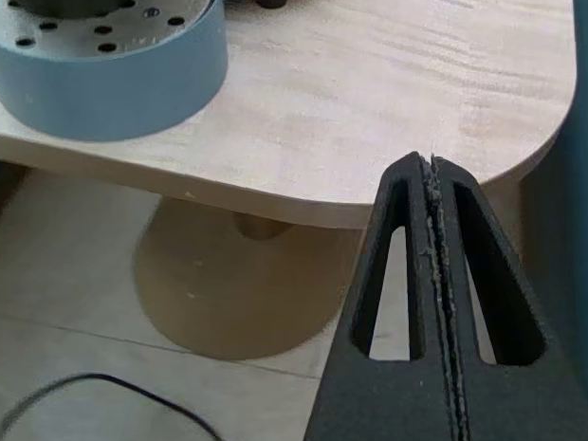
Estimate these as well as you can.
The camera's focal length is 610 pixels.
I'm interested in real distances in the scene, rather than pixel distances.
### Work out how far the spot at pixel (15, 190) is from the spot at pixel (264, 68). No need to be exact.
approx. 1003 mm

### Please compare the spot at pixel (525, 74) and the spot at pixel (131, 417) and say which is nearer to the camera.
the spot at pixel (525, 74)

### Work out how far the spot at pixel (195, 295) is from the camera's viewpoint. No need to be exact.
approx. 1080 mm

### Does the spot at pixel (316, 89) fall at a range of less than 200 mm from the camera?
no

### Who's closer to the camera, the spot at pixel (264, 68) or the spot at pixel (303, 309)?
the spot at pixel (264, 68)

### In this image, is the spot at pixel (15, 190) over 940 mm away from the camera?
yes

